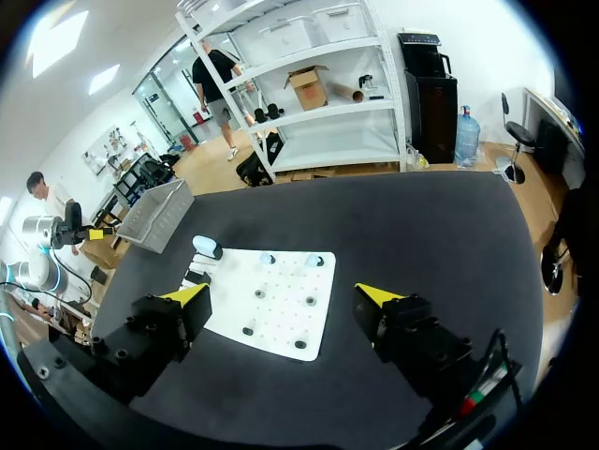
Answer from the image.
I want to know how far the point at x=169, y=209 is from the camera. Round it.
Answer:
about 50 centimetres
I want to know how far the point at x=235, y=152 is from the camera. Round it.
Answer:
about 272 centimetres
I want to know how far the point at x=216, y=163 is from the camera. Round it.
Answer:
about 275 centimetres
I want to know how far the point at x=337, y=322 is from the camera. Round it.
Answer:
about 22 centimetres
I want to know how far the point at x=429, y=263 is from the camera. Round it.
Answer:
about 22 centimetres
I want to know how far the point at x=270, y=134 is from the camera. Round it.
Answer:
about 205 centimetres
